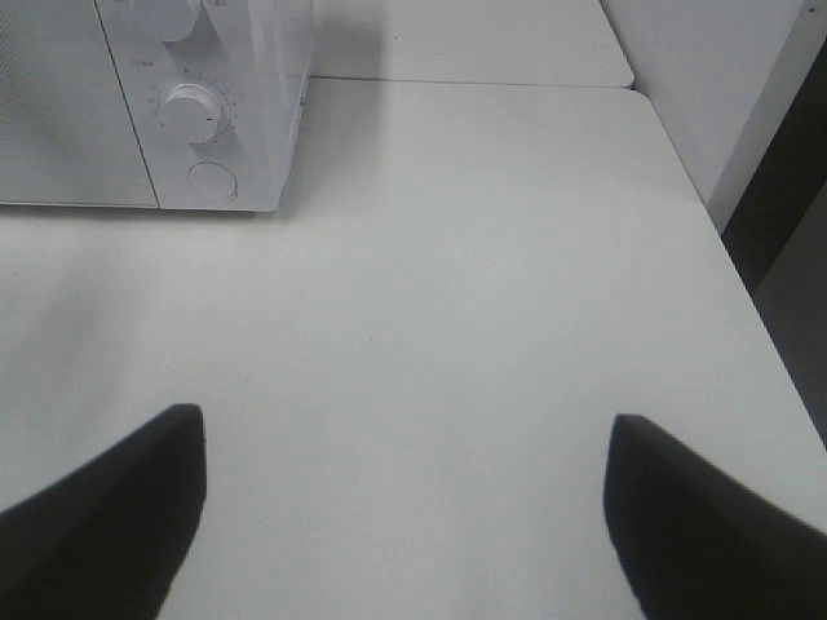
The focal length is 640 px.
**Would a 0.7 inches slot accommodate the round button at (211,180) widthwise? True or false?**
False

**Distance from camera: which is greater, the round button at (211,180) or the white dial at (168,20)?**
The round button

